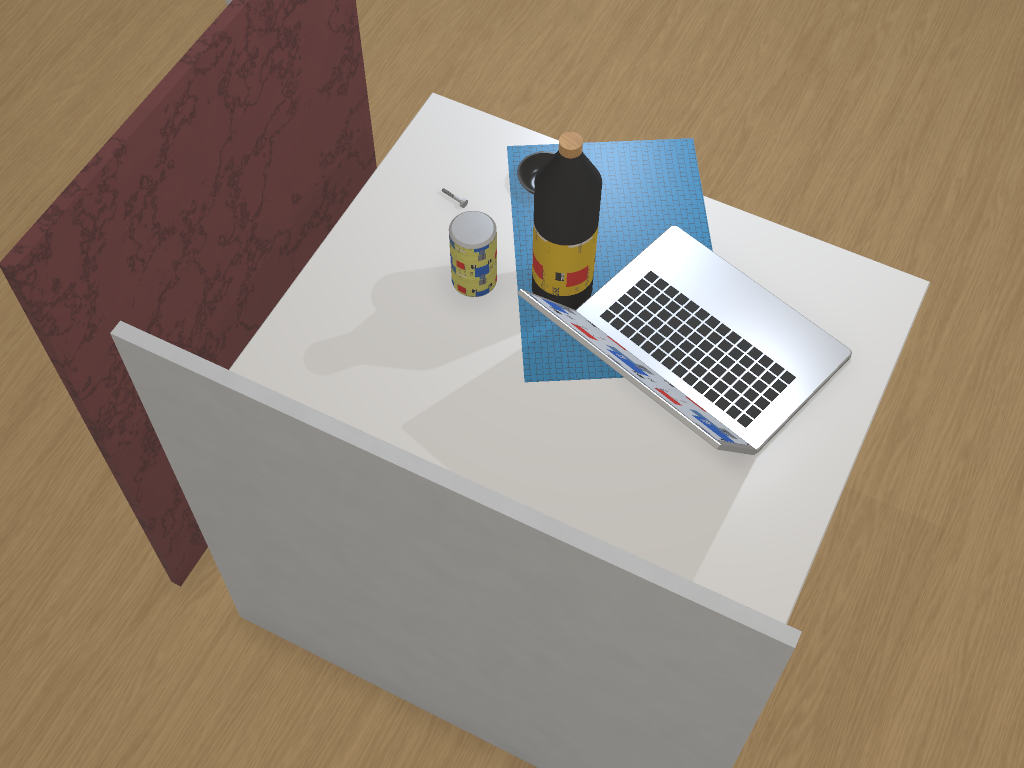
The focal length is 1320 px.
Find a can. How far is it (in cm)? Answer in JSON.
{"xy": [473, 253], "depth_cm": 180.6}
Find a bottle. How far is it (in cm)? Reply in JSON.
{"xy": [566, 224], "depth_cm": 171.5}
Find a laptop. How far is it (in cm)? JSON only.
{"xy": [703, 342], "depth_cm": 184.3}
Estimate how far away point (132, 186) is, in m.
1.68
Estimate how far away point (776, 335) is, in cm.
185.1
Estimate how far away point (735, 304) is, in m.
1.88
